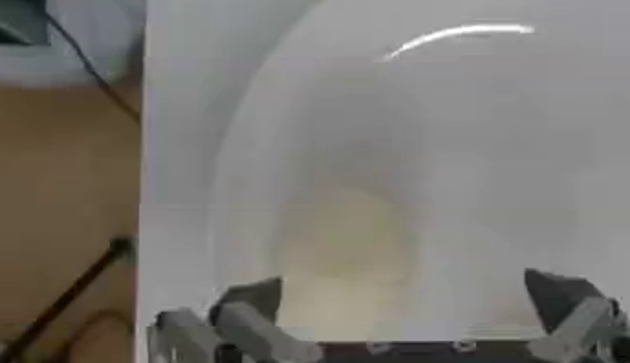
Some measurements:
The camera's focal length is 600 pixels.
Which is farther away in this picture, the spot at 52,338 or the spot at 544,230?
The spot at 52,338
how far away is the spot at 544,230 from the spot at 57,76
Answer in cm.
About 79.8 centimetres
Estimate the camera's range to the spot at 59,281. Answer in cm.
About 118.2 centimetres
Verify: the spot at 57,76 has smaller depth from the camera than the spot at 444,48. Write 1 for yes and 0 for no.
0
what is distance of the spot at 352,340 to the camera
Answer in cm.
About 34.8 centimetres
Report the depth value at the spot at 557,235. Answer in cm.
About 33.2 centimetres
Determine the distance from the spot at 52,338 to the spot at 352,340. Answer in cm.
About 101.3 centimetres
